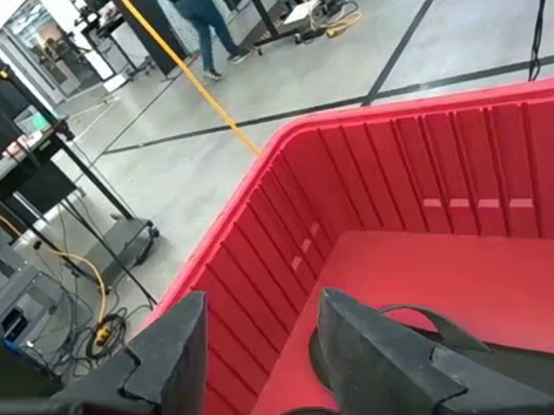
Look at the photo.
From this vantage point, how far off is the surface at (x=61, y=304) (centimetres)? 254.3 centimetres.
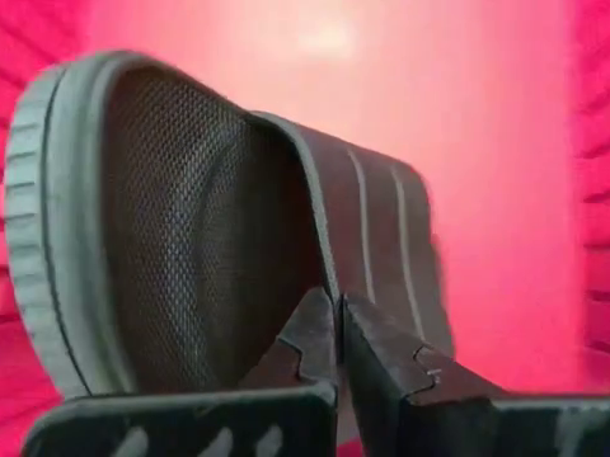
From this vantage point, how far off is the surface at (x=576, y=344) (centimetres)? 27.7 centimetres.
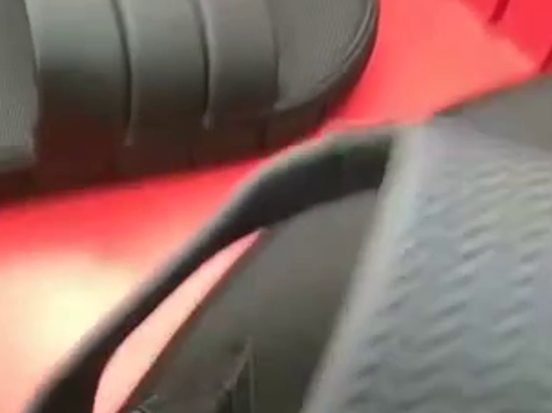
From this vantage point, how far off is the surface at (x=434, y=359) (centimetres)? 5.9 centimetres.
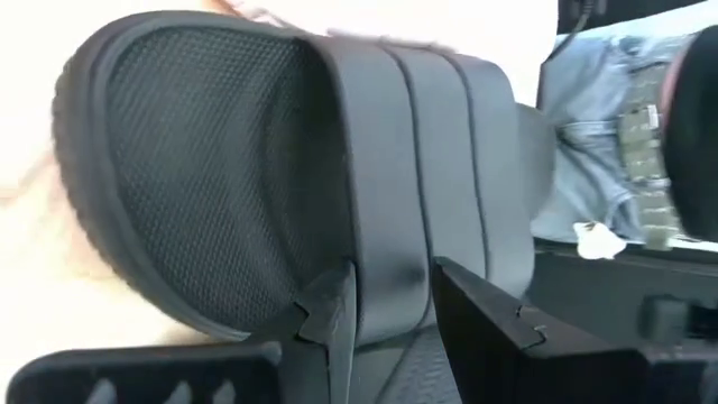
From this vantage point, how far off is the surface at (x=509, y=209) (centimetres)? 13.4 centimetres.
